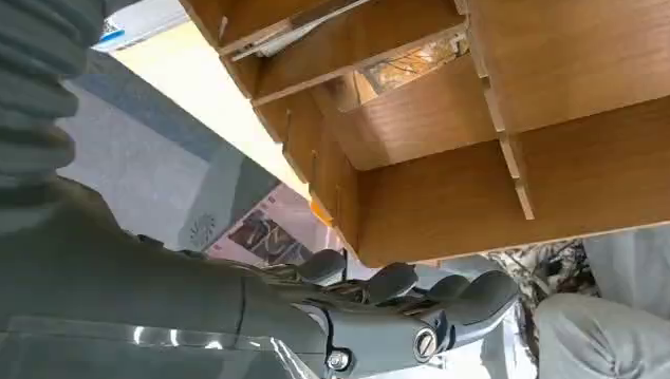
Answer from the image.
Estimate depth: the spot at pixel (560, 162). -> 21.7 cm
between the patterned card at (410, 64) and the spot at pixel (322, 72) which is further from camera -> The patterned card at (410, 64)
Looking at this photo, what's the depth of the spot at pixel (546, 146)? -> 22.3 cm
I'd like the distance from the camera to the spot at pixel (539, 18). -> 19.1 cm
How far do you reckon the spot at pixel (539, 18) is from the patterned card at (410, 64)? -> 6.3 cm
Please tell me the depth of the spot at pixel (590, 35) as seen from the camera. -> 19.1 cm
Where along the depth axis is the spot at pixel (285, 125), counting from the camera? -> 22.4 cm
